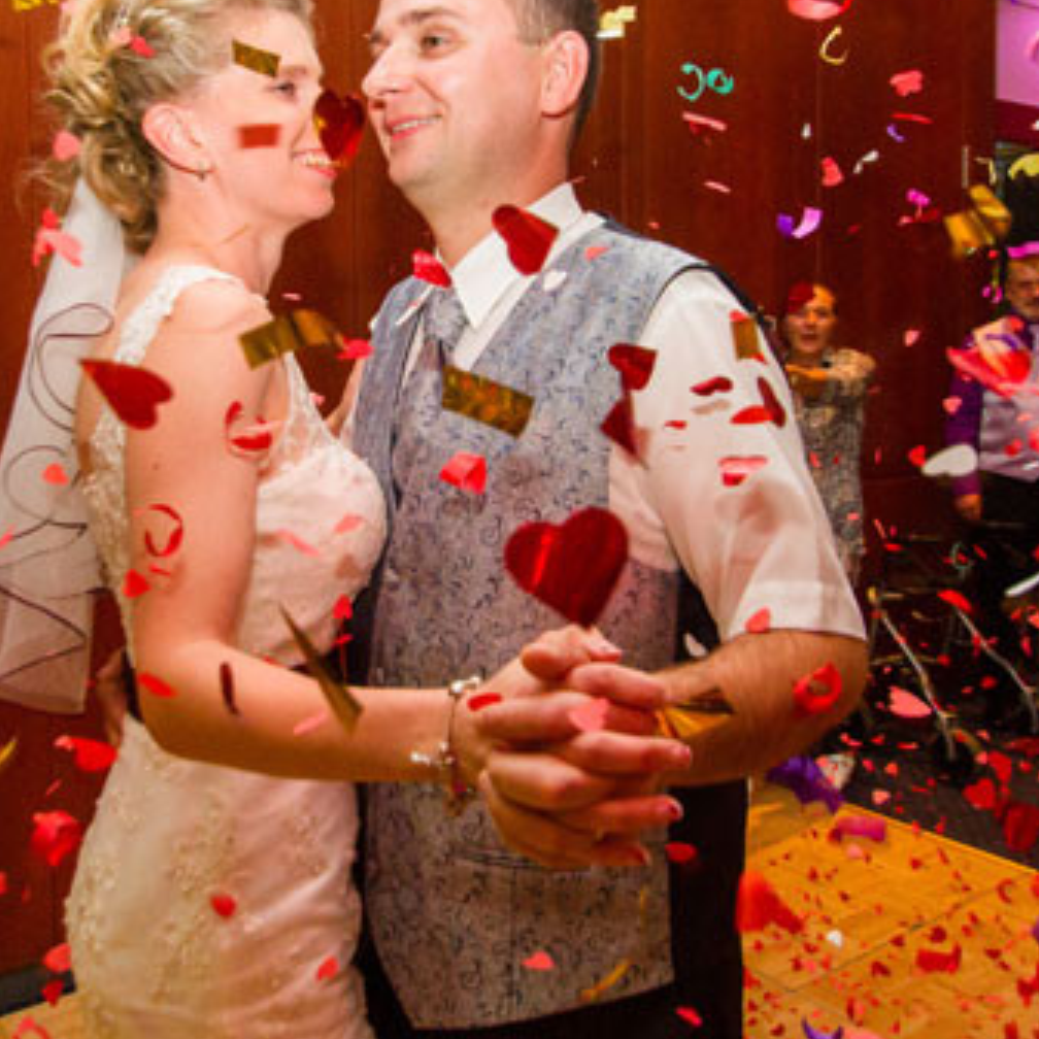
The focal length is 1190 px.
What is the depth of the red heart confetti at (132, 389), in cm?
112.0
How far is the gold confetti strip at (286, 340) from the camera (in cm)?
114.0
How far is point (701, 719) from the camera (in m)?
0.898
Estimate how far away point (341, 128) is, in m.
1.403
